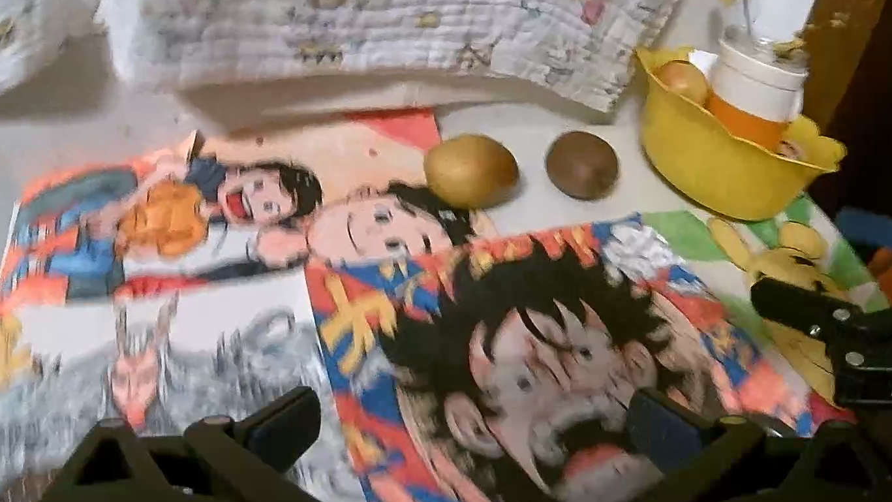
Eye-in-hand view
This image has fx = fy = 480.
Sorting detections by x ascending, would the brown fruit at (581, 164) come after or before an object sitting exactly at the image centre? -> After
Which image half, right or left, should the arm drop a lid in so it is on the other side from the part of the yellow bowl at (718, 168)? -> Left
